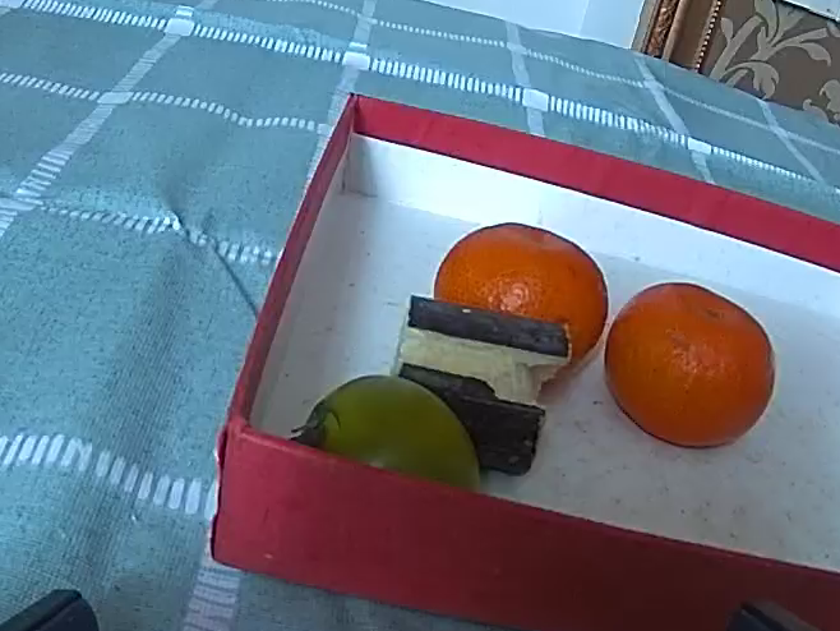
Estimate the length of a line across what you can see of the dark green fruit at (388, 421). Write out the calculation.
Real size ~ 3.0 cm
Opposite edges: (319, 402), (472, 446)
Apparent size = sqrt((472 - 319)**2 + (446 - 402)**2) = 159 px
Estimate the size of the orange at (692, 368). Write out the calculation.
Real size ~ 4.5 cm
Opposite edges: (610, 327), (767, 406)
Apparent size = sqrt((767 - 610)**2 + (406 - 327)**2) = 176 px
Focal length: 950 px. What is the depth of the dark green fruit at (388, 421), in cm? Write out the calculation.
Distance from the camera = focal length * real size / apparent size = 950 * 3.0 / 159 = 17.9 cm
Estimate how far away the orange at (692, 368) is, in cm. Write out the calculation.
Distance from the camera = focal length * real size / apparent size = 950 * 4.5 / 176 = 24.3 cm
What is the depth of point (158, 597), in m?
0.167
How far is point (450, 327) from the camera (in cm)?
19.8
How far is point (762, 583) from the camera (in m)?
0.163
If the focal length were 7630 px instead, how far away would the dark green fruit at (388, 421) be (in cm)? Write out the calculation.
Distance from the camera = focal length * real size / apparent size = 7630 * 3.0 / 159 = 144.0 cm
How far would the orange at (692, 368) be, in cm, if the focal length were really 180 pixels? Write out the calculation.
Distance from the camera = focal length * real size / apparent size = 180 * 4.5 / 176 = 4.6 cm
